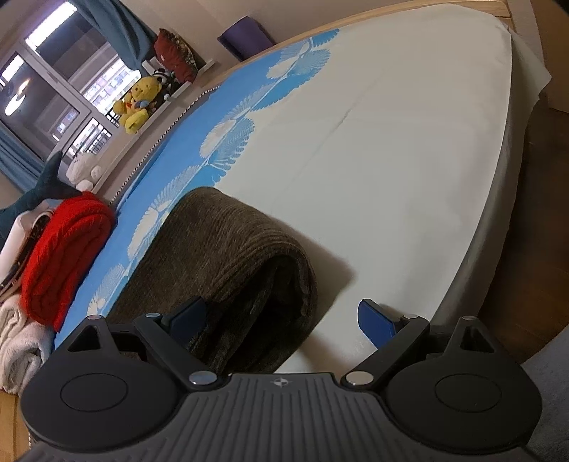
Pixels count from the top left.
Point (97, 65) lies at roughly 58.4 in from the camera.
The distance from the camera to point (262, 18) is 41.0 in.
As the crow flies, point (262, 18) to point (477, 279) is 59.1 in.
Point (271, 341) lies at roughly 7.1 in from the camera.
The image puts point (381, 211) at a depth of 8.1 in.
